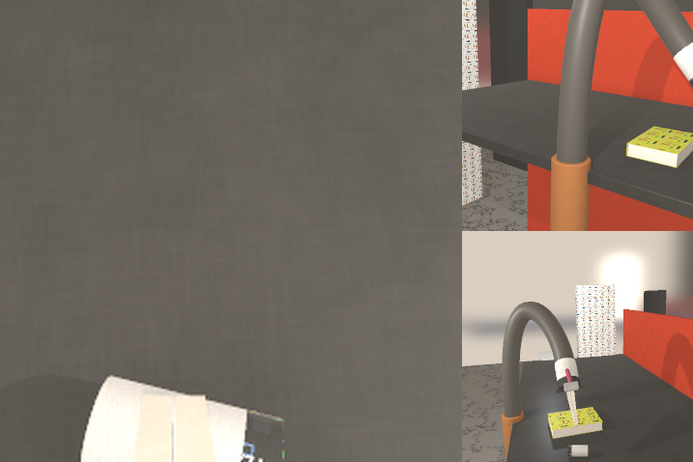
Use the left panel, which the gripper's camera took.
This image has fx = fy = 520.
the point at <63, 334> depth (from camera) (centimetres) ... 21.1
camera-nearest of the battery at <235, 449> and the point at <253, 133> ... battery at <235, 449>
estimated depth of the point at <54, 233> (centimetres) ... 22.5
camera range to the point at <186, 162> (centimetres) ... 23.9
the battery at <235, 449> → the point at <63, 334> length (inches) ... 3.3
